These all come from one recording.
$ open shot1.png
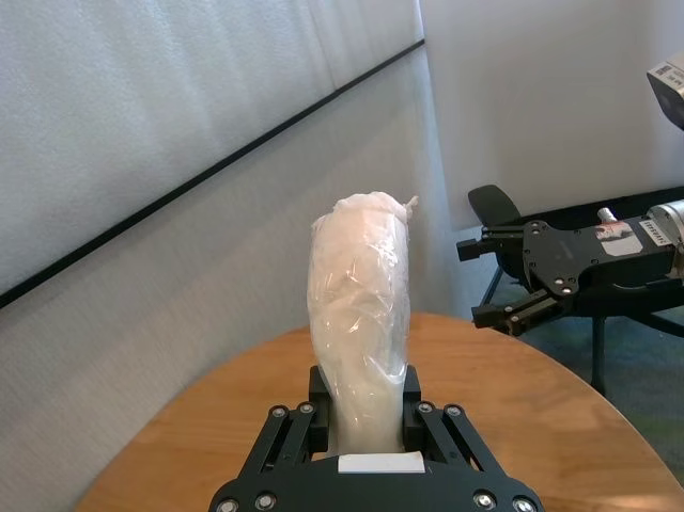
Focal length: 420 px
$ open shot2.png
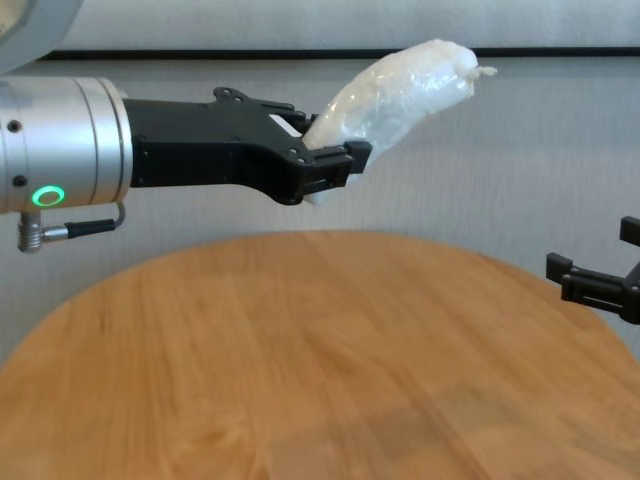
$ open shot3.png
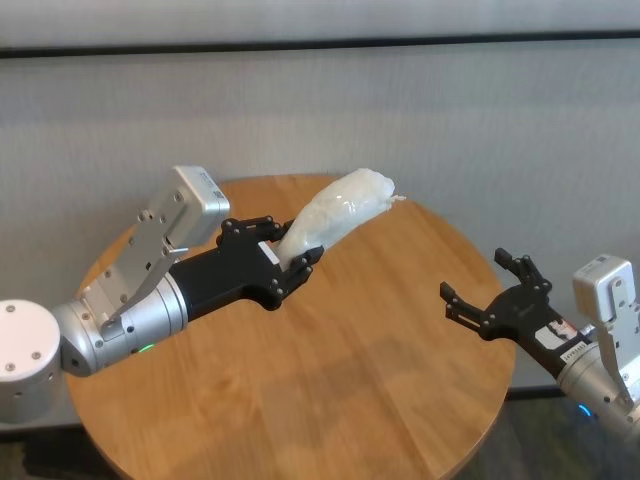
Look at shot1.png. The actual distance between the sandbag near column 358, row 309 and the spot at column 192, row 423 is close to 45.9cm.
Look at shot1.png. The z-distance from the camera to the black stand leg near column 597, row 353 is 124.5cm.
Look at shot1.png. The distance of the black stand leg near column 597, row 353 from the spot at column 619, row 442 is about 105.7cm.
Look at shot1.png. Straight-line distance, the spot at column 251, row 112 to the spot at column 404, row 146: 53.7cm.
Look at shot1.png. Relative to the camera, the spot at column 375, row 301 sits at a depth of 16.2cm.
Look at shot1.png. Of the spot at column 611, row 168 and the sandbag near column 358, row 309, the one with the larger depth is the spot at column 611, row 168.
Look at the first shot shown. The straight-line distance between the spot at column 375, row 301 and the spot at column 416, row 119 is 105.8cm.
